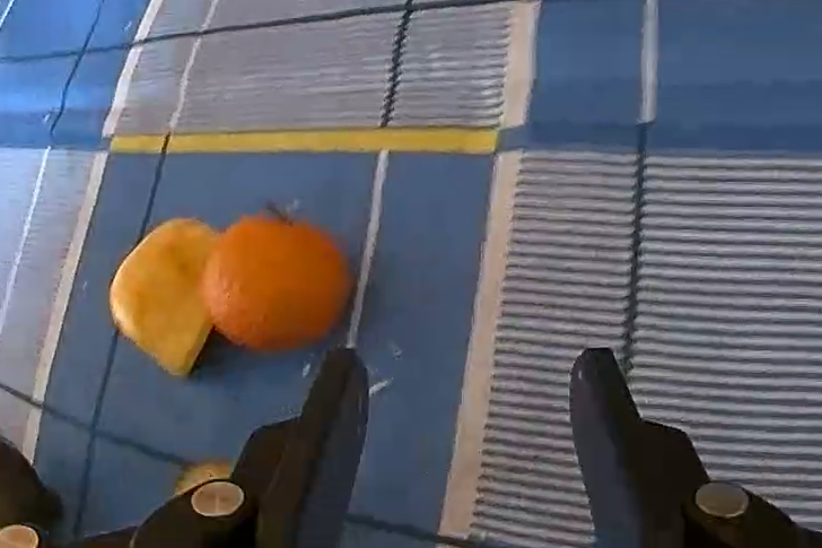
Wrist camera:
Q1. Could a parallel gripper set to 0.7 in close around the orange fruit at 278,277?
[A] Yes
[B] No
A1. [B]

